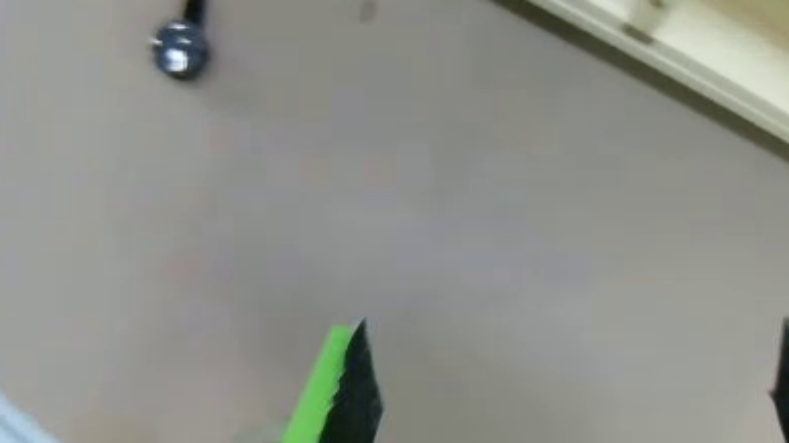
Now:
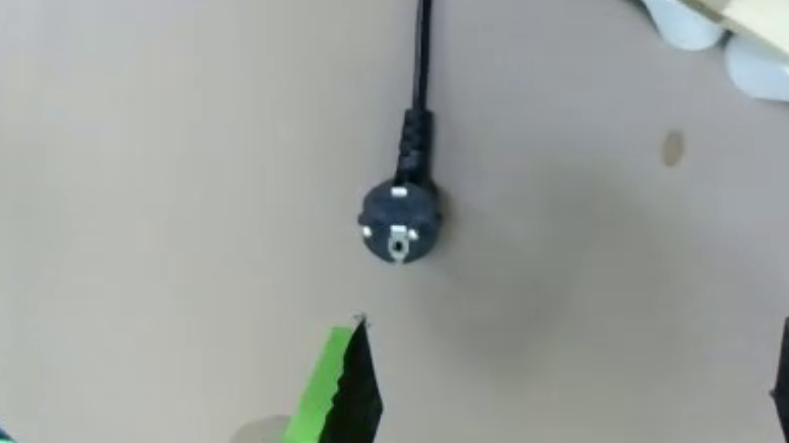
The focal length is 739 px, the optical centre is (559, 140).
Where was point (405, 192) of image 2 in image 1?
[185, 27]
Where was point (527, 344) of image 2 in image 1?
[264, 147]
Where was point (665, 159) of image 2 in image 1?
[362, 17]
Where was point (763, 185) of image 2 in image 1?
[430, 32]
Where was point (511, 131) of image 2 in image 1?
[257, 4]
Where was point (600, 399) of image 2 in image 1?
[317, 186]
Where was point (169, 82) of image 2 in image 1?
out of view
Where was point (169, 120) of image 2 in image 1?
[29, 15]
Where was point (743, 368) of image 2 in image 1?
[423, 161]
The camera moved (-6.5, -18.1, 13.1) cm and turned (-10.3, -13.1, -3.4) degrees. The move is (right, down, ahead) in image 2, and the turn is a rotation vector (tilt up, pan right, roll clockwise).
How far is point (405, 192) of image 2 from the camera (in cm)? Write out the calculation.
In image 1: (185, 27)
Lens distortion: too large to triangulate
Depth by eye: about 30.7 cm
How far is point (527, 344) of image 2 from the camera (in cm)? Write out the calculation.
In image 1: (264, 147)
Lens distortion: too large to triangulate
Depth by eye: about 33.6 cm
